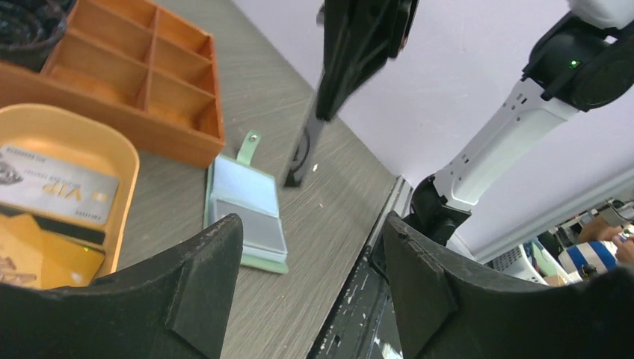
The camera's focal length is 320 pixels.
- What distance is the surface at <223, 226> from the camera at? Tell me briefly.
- 12.4 cm, roughly.
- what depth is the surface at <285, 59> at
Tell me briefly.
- Approximately 84.2 cm.
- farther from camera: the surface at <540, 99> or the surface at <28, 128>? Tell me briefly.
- The surface at <540, 99>, it's more distant.
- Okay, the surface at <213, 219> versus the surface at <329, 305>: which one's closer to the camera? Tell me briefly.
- The surface at <213, 219> is nearer.
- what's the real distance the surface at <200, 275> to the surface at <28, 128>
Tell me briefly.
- Roughly 27.6 cm.
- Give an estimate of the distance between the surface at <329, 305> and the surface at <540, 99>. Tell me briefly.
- Approximately 35.5 cm.
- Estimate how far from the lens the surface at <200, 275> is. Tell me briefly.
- 9.4 cm.
